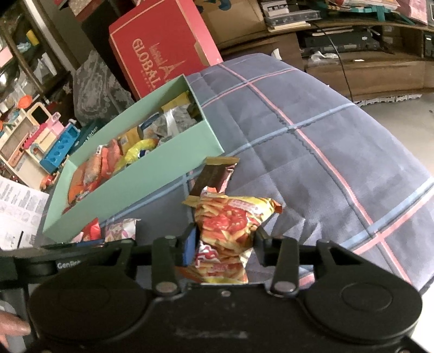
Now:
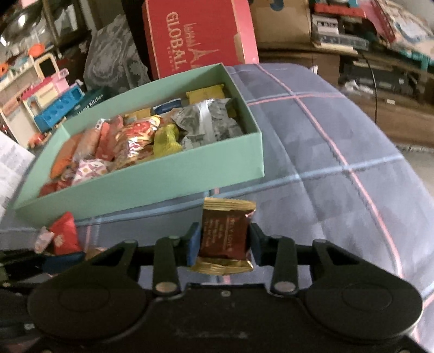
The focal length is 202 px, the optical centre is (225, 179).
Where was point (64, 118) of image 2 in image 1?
[67, 156]
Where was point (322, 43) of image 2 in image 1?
[275, 26]
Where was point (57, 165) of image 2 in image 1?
[71, 191]
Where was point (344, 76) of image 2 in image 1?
[308, 50]
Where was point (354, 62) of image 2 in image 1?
[313, 34]
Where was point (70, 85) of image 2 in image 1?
[65, 126]
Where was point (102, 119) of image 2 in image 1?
[100, 146]
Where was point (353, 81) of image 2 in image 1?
[318, 51]
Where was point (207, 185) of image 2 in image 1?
[183, 170]
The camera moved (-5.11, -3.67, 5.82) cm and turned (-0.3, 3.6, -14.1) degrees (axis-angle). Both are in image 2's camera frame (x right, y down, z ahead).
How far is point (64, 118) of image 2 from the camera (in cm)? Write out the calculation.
In image 1: (67, 156)
Lens distortion: too large to triangulate
Depth by eye ≈ 68.7 cm
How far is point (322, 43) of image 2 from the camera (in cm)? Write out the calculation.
In image 1: (275, 26)
Lens distortion: too large to triangulate
Depth by eye ≈ 49.6 cm
